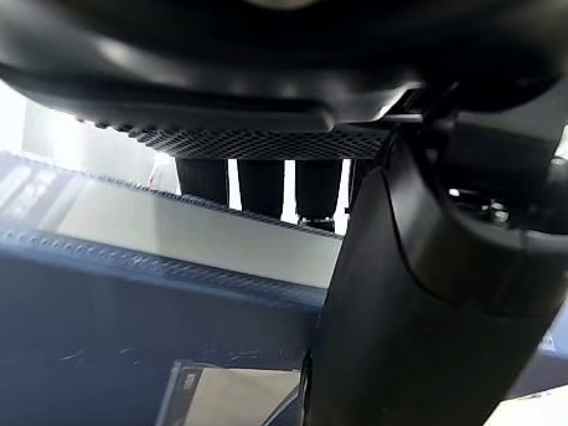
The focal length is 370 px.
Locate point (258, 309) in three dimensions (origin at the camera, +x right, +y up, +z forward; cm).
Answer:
(-0.6, -2.4, 9.4)

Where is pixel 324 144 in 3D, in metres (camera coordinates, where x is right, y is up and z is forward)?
(0.010, 0.016, 0.090)

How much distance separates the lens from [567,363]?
0.468 feet

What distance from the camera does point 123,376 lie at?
0.106 meters

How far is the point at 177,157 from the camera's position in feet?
0.351

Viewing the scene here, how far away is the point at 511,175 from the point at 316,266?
0.186ft

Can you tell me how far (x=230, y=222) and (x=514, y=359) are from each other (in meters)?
0.071

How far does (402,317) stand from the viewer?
60mm

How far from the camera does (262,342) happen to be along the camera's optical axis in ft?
0.335

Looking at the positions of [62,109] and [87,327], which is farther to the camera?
[87,327]

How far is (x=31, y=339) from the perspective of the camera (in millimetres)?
93

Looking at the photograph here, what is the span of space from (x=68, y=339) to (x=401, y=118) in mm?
92

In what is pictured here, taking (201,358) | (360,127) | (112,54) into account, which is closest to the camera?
(112,54)

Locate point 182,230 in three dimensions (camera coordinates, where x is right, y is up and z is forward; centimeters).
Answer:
(-2.6, -0.4, 9.7)

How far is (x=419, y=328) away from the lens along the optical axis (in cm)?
5.9

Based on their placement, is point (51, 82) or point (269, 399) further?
point (269, 399)

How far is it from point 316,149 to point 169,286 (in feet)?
0.156

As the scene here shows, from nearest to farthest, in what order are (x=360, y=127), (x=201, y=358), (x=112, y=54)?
(x=112, y=54)
(x=360, y=127)
(x=201, y=358)

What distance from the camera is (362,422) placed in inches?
3.02

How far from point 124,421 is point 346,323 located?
9.1 cm

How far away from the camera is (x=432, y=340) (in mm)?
60

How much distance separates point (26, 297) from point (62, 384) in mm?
34

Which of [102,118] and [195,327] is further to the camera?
[195,327]
